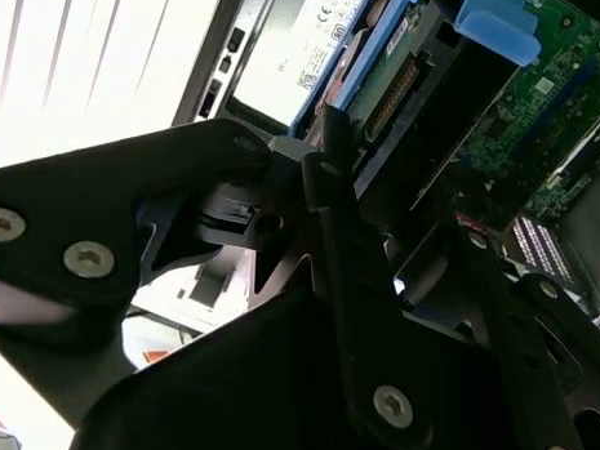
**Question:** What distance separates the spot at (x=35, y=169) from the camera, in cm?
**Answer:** 8.1 cm

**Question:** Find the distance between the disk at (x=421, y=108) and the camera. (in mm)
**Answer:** 121 mm

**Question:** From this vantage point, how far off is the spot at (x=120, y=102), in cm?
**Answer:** 49.5 cm

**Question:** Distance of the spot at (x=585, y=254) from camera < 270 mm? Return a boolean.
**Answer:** false

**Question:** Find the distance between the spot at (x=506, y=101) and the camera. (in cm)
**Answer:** 43.3 cm

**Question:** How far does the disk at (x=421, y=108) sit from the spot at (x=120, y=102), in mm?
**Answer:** 434 mm

